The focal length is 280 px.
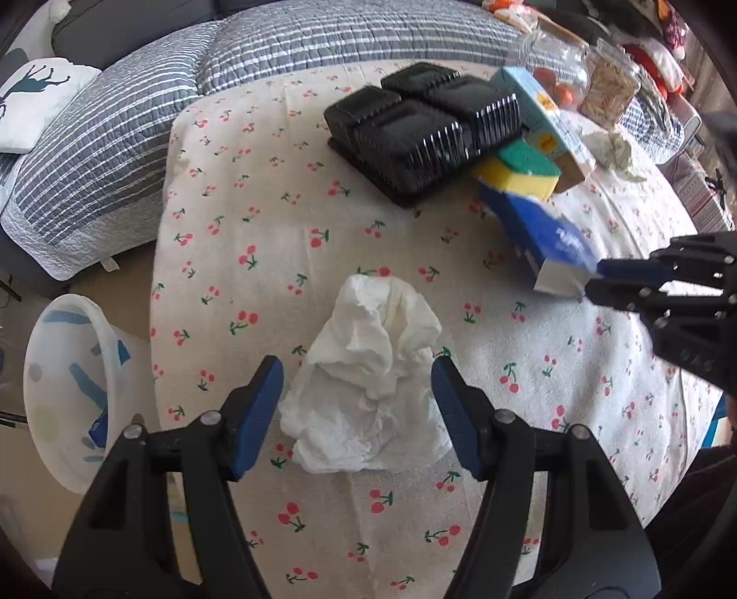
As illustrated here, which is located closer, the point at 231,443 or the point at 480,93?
the point at 231,443

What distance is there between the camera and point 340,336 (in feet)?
0.395

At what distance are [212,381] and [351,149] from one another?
0.170 metres

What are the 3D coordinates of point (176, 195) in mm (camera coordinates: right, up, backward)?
(-155, 81, -198)

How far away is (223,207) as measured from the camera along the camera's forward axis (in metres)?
0.188

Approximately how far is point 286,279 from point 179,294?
7.8cm

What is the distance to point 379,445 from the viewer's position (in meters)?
0.115

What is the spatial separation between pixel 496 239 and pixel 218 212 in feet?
0.648

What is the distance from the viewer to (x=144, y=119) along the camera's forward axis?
25.1 cm

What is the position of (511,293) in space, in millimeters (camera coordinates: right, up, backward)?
(95, -2, -156)

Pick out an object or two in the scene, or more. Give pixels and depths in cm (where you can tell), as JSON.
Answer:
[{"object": "cherry-print tablecloth", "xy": [258, 257], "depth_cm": 16.7}, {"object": "white plastic bin", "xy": [69, 382]}, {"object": "crumpled white tissue", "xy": [373, 332], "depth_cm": 11.7}, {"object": "black plastic tray", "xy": [424, 134], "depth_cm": 14.1}, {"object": "box", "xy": [534, 230], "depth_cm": 12.1}]

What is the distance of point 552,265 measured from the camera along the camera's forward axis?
0.117 metres

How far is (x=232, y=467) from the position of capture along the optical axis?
0.198 feet

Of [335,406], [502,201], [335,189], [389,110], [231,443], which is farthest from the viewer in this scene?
[335,189]

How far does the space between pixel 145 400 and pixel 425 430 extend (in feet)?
0.752

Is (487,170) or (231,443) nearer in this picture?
(231,443)

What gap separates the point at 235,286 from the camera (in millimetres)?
160

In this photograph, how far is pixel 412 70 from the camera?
0.524 ft
